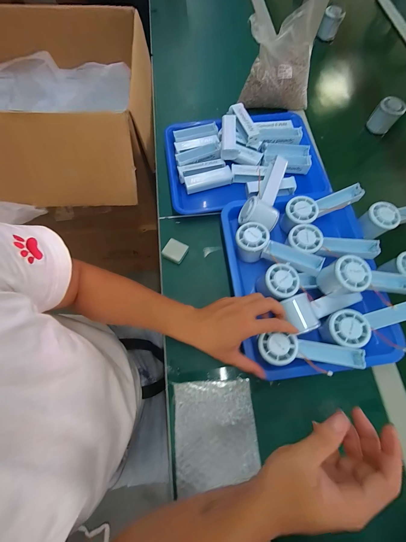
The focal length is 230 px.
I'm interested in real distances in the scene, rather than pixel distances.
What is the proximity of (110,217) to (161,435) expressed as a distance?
623 millimetres

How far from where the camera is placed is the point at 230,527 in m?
0.222

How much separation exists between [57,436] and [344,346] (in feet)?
1.243

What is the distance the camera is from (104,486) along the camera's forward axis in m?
0.324

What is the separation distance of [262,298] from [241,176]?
11.38 inches

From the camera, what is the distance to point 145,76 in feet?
1.817

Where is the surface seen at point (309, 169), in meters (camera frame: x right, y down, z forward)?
(0.236, -0.225, 0.506)

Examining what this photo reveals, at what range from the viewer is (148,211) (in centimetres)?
76.6

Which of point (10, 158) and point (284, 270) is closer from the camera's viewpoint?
point (284, 270)

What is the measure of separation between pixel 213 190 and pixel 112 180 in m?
0.311

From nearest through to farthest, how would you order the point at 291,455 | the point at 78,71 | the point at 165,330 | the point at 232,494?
the point at 291,455
the point at 232,494
the point at 165,330
the point at 78,71

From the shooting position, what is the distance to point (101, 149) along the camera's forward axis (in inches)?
21.42

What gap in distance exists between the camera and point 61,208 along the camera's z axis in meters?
0.514

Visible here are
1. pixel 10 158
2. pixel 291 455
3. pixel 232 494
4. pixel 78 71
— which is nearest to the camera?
pixel 291 455

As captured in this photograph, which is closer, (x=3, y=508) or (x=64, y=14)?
(x=3, y=508)

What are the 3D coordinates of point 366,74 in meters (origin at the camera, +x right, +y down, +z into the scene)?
(1.186, -1.424, 1.650)

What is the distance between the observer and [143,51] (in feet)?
1.844

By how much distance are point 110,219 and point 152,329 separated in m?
0.528

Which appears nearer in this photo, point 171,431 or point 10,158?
point 171,431

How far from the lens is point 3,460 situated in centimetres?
17.4

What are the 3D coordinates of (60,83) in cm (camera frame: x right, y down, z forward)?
(-39.7, -52.5, 63.7)

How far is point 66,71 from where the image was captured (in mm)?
645

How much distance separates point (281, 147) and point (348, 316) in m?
0.387
